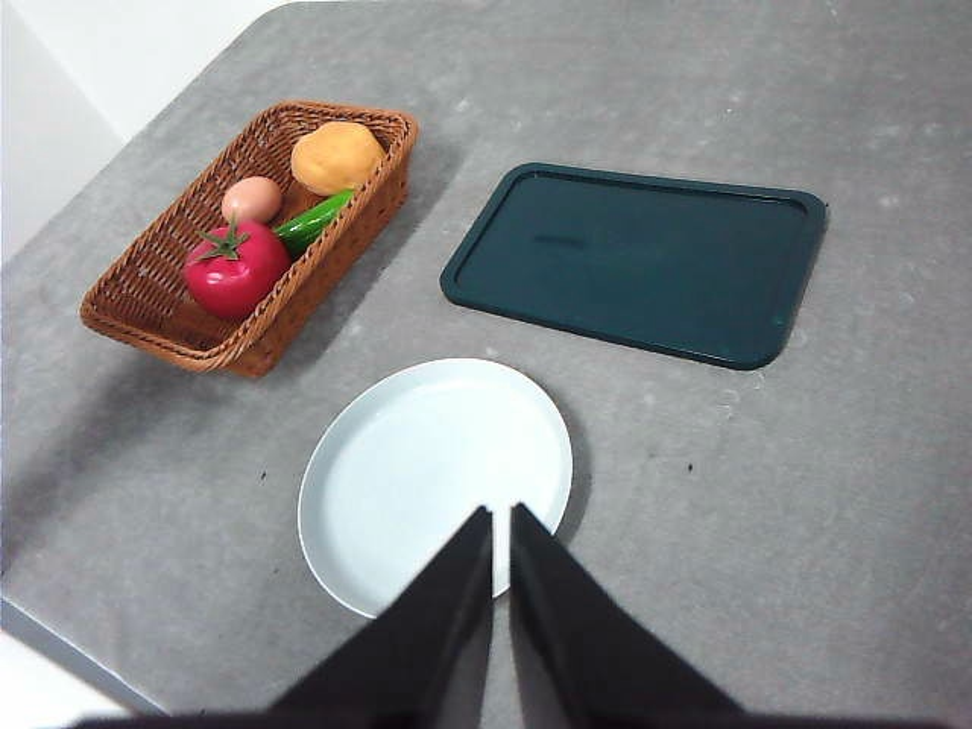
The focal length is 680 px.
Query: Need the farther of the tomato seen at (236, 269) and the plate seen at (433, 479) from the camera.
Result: The tomato is further.
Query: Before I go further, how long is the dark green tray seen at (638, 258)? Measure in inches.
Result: Probably 10.6 in.
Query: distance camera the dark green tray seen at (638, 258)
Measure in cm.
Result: Depth: 52.4 cm.
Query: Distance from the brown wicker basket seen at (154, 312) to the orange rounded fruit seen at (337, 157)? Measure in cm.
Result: It comes to 21.6 cm.
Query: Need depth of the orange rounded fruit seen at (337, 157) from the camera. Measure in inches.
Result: 23.4 in from the camera.
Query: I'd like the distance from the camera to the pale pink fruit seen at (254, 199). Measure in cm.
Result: About 62.5 cm from the camera.
